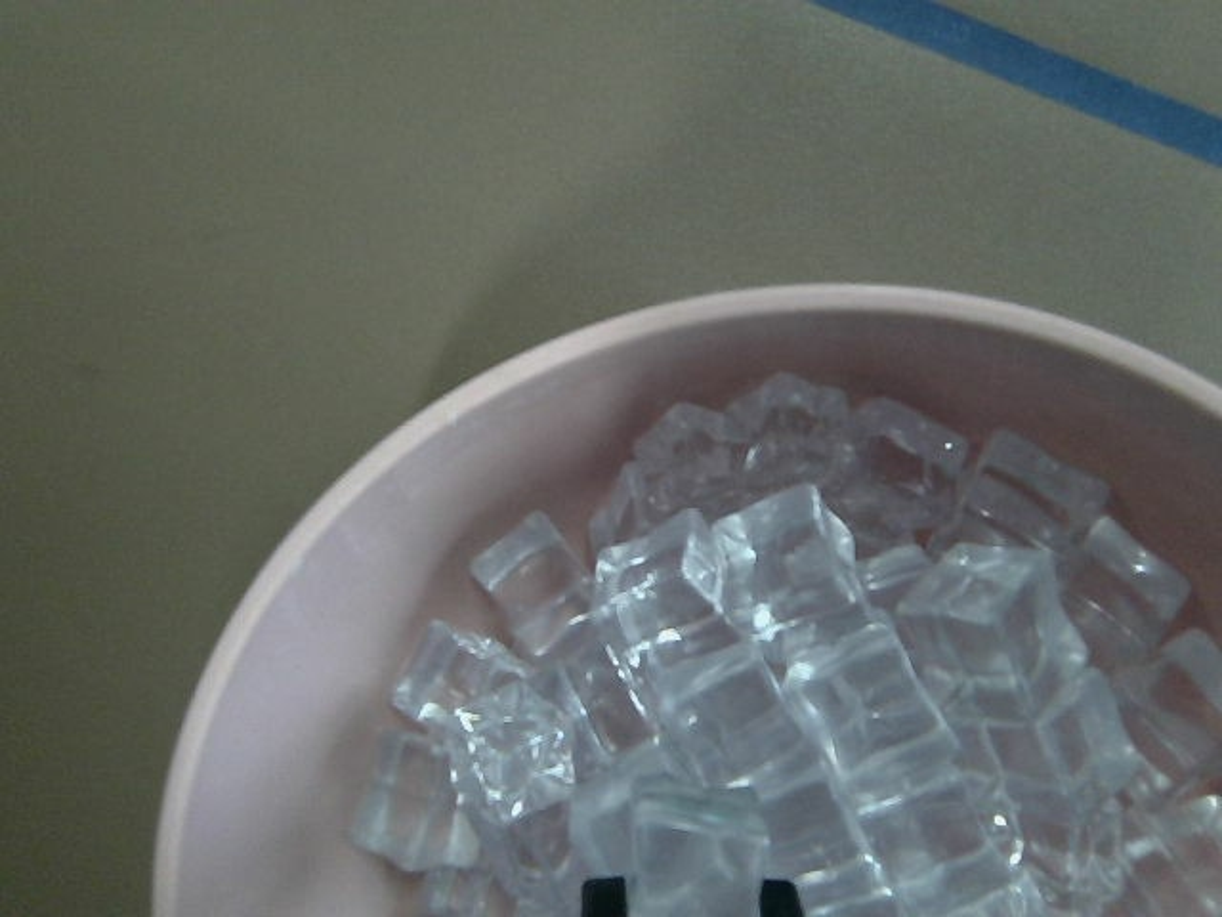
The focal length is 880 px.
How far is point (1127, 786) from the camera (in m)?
0.164
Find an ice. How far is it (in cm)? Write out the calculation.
Location: (409, 822)
Endpoints: (405, 870), (442, 752)
Apparent size = √((442 − 405)² + (870 − 752)²) = 124 px
True size ≈ 2.5 cm
Distance = focal length × true size ÷ apparent size = 880 × 2.5 ÷ 124 = 17.7 cm
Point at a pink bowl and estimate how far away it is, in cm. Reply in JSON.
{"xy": [537, 434], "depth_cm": 15.3}
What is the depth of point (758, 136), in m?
0.211
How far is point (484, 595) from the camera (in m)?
0.189
